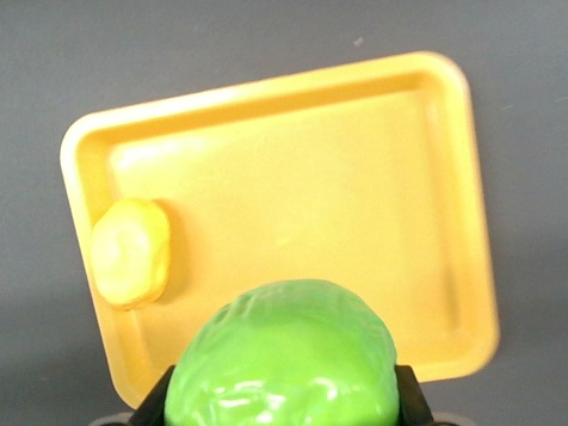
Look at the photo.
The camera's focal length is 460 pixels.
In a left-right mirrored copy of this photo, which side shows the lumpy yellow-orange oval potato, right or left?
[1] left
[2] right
2
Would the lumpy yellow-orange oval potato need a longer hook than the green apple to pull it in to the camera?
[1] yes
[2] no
1
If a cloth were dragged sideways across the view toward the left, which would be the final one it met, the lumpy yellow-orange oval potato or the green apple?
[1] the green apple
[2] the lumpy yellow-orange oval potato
2
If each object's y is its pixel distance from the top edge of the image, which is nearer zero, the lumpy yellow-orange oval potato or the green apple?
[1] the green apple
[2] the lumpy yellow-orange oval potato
2
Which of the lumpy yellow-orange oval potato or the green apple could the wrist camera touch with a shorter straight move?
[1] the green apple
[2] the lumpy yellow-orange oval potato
1
